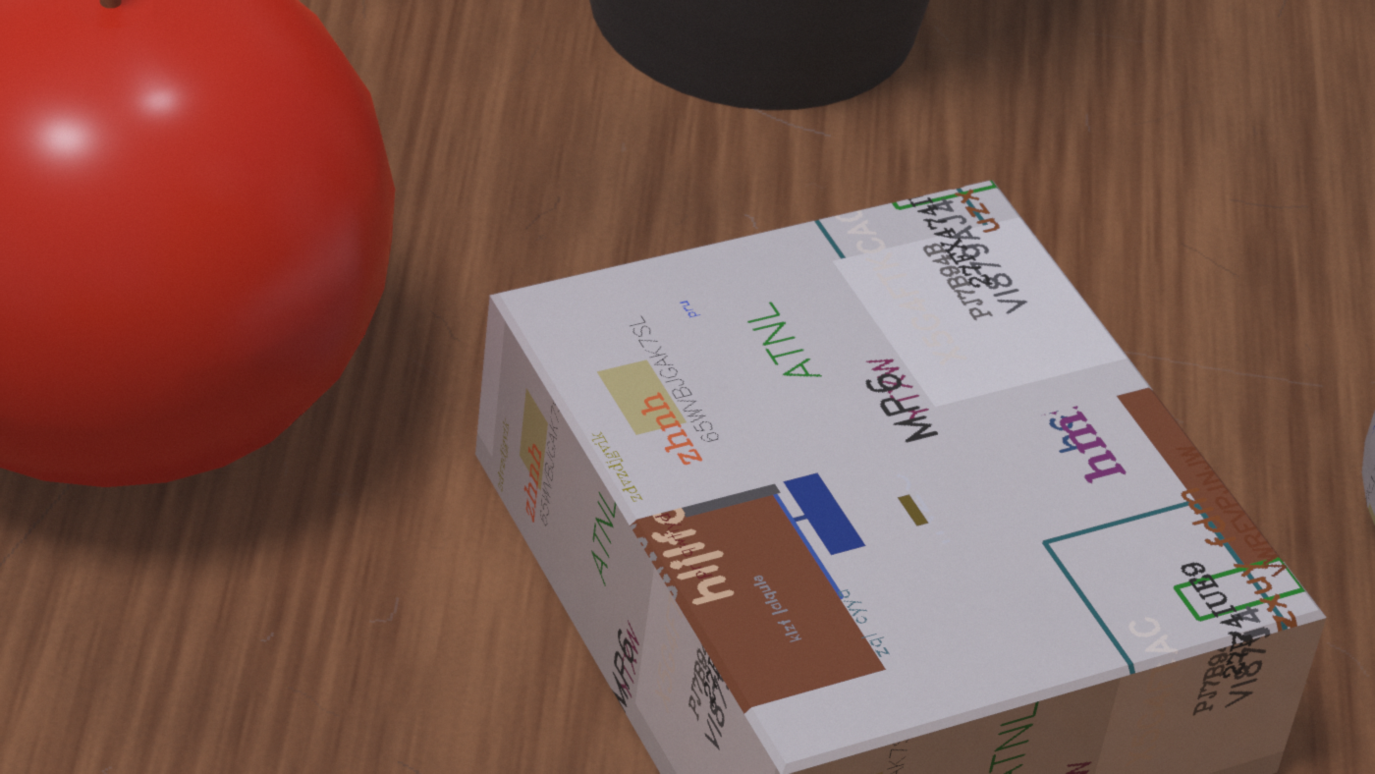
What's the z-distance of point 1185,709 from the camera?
43.5 centimeters.
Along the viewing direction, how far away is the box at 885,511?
43.9 centimeters.
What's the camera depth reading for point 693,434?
44.5 centimeters.
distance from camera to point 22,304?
42.7 centimeters.
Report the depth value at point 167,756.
43.8 centimeters.
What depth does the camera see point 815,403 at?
45.1 centimeters.
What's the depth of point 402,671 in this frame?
45.2 centimeters.
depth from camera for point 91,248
42.6 centimeters.
